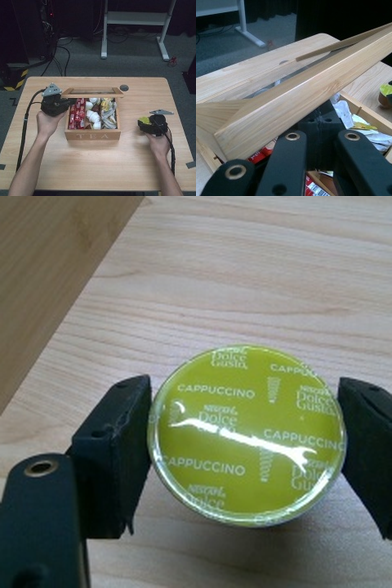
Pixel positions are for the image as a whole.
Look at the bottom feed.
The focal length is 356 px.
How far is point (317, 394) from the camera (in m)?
0.09
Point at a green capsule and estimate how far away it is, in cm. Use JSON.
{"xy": [245, 435], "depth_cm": 8.1}
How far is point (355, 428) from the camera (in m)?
0.09
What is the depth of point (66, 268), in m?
0.18
